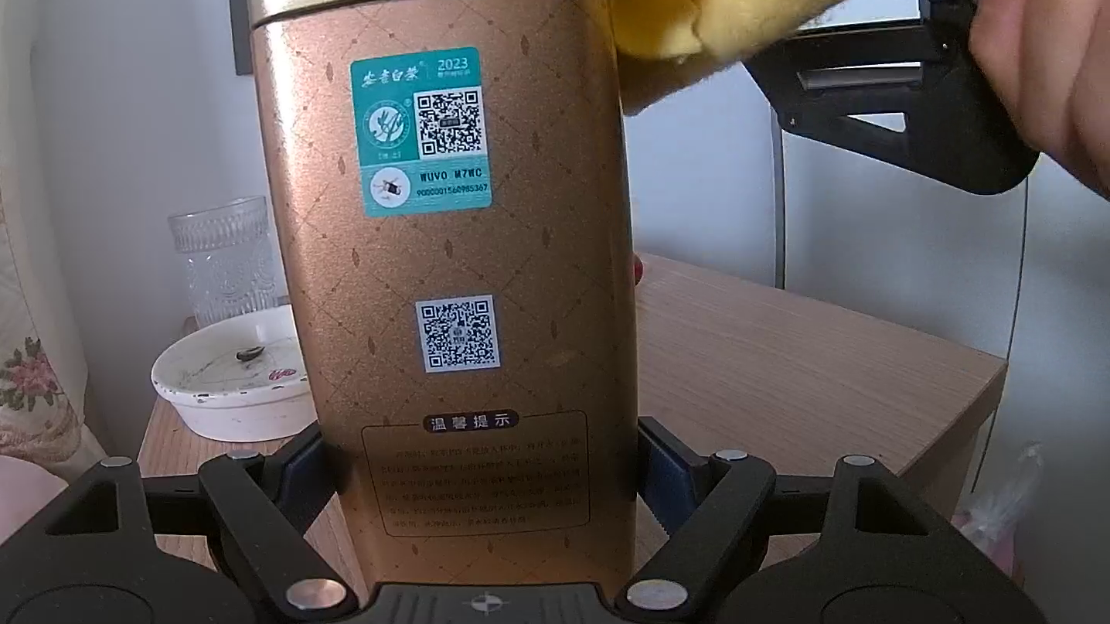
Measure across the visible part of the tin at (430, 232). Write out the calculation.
Physical size ≈ 6.3 cm
Opposite edges: (282, 246), (627, 215)
Apparent size = √((627 − 282)² + (246 − 215)²) = 346 px
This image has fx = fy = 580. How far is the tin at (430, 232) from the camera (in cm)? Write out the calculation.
Distance from the camera = focal length × physical size / apparent size = 580 × 6.3 / 346 = 10.6 cm
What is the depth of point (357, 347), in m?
0.105
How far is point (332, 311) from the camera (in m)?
0.104
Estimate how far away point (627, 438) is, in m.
0.111
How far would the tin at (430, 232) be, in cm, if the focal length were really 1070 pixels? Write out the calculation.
Distance from the camera = focal length × physical size / apparent size = 1070 × 6.3 / 346 = 19.5 cm
